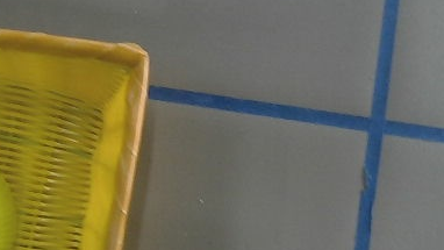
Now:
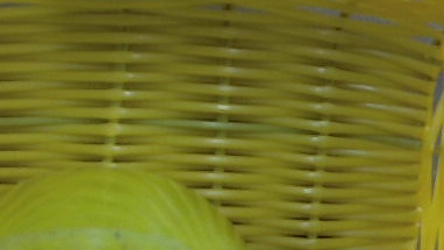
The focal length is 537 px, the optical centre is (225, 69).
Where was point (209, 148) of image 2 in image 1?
[3, 147]
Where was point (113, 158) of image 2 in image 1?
out of view
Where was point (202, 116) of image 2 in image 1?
[3, 133]
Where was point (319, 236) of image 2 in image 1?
[45, 193]
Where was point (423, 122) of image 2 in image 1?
[99, 148]
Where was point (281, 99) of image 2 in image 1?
[37, 129]
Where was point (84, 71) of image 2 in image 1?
out of view
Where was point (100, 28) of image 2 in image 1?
out of view
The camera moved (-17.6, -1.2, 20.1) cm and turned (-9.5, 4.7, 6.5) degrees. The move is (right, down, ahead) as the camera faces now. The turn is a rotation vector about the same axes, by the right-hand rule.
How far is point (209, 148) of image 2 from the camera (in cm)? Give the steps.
In image 1: (3, 147)
Lens distortion: small
Corrected for the turn = (3, 147) rotated by (9.5, -4.7, -6.5) degrees = (-41, 86)
Disparity in x = -41 − 209 = -250 px
Pixels from centre = -41 − 225 = -266 px
Depth = (focal length × move right − pixels from centre × move ahead) ÷ disparity = (537 × (-17.6) − (-266) × 20.1) ÷ (-250) = (-9451.2 − (-5346.6)) ÷ (-250) = -4104.6 ÷ (-250) = 16.4 cm
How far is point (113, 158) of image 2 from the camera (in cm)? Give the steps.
In image 1: out of view, so can't triangulate
Depth ≈ 16.1 cm
